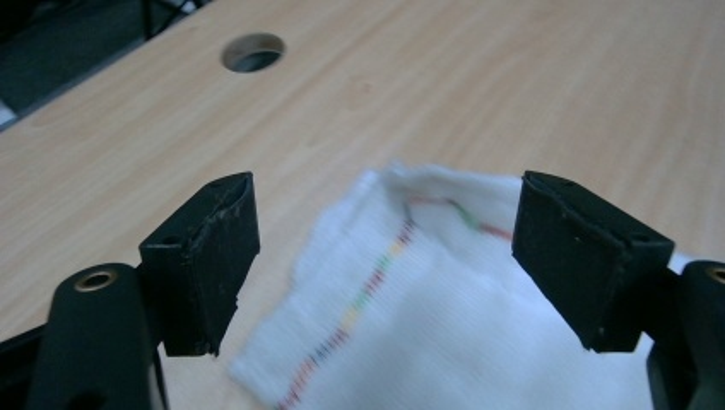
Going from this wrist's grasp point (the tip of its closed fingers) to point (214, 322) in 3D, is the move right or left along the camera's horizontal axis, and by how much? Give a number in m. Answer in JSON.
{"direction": "left", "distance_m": 0.041}

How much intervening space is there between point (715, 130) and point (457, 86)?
0.153m

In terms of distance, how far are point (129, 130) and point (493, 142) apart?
233mm

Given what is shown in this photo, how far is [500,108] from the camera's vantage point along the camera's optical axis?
23.6 centimetres

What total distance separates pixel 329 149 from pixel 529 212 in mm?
147

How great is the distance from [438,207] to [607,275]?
12.7 centimetres

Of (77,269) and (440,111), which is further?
(440,111)

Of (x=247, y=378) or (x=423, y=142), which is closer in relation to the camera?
(x=247, y=378)

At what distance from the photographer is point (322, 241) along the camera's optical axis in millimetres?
191

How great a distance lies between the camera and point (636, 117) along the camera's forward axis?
22.7 centimetres

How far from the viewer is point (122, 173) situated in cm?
22.2

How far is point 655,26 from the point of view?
27.6 centimetres

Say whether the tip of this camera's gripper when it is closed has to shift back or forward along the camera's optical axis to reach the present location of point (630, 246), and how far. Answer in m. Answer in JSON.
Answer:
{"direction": "back", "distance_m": 0.044}

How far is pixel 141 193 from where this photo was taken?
0.700 ft

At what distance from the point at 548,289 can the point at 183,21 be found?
13.42 inches

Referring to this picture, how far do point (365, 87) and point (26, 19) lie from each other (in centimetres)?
192.9

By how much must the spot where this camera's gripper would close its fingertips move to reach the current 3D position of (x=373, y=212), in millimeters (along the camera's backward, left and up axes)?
(-86, 4, 2)

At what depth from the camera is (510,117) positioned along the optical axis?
232 millimetres

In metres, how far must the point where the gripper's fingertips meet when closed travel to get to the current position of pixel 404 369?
0.077

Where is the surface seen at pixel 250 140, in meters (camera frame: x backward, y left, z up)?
(-0.231, 0.069, 0.040)

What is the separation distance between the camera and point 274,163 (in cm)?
22.1

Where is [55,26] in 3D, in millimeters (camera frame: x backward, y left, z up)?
(-1475, 1225, 715)

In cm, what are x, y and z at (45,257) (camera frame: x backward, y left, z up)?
(-19.4, 16.7, -2.8)

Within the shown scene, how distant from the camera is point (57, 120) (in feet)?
0.820

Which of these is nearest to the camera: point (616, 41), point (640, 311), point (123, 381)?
point (123, 381)

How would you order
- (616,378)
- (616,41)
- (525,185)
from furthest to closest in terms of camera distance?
(616,41) > (616,378) > (525,185)

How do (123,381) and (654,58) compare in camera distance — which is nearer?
(123,381)
